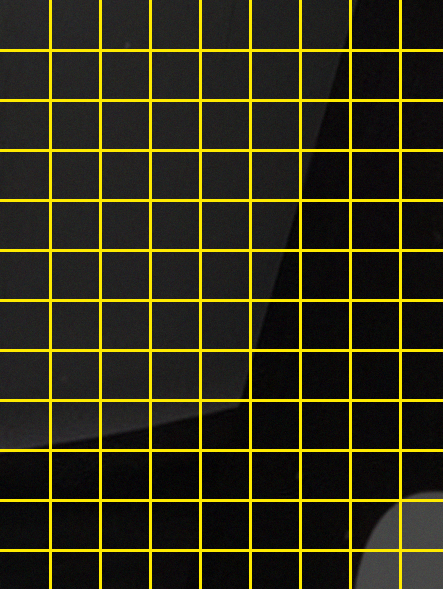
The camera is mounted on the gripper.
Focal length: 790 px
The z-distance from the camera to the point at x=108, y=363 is 919 millimetres.
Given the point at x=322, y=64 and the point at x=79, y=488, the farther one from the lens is the point at x=79, y=488.
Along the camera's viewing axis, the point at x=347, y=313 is 409 millimetres out.
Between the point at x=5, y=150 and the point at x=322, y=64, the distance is 306 millimetres.
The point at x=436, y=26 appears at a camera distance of 332 millimetres.
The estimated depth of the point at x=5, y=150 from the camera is 707 millimetres.
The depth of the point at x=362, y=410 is 405 millimetres.
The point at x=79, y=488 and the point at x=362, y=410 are 552 millimetres apart.
